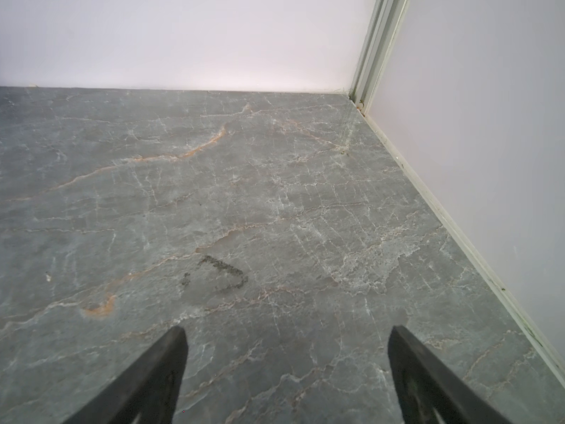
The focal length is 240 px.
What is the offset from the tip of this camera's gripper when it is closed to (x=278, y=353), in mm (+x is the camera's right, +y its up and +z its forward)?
(-3, -40, 64)

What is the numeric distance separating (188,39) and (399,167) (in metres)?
0.35

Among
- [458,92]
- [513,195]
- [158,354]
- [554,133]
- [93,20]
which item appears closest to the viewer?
[158,354]

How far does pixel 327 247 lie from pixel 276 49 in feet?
1.08

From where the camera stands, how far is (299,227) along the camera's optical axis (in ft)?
0.73

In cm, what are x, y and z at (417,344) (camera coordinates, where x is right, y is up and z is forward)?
(4.4, -4.0, 7.8)

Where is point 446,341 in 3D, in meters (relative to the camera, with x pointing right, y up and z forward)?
(0.120, -0.089, 0.175)

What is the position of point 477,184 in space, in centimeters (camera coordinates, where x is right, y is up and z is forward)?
(20.3, 2.7, 24.2)

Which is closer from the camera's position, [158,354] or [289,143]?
[158,354]

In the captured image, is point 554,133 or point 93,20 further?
point 93,20

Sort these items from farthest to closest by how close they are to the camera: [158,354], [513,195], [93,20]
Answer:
1. [93,20]
2. [513,195]
3. [158,354]

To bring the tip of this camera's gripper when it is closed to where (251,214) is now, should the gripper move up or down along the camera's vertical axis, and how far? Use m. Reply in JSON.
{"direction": "up", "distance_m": 0.046}

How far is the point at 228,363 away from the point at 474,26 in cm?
37.6

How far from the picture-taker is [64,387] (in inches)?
5.45

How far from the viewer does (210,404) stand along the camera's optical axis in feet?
0.46

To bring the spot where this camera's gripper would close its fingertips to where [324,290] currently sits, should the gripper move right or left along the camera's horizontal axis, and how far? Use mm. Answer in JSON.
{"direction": "right", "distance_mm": 33}

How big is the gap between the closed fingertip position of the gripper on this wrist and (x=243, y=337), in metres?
0.08

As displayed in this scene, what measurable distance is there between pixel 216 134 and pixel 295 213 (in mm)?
149

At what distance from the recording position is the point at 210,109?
33.3 cm

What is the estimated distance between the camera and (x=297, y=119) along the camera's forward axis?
1.126 feet

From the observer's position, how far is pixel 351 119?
0.36 m

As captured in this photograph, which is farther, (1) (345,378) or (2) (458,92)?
(2) (458,92)

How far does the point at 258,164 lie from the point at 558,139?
265 millimetres

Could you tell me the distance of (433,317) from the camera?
0.18 m

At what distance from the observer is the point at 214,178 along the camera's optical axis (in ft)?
0.82

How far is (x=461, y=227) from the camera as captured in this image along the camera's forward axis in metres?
0.25

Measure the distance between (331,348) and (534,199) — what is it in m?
0.21
